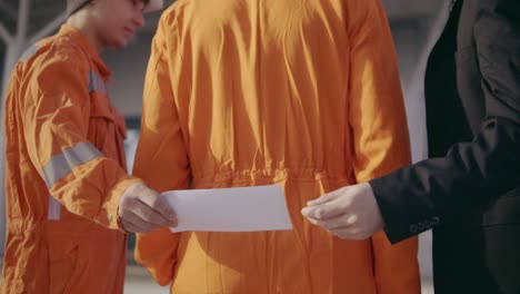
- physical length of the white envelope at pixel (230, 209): 0.19 m
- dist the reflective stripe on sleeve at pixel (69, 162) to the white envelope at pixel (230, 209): 0.35 m
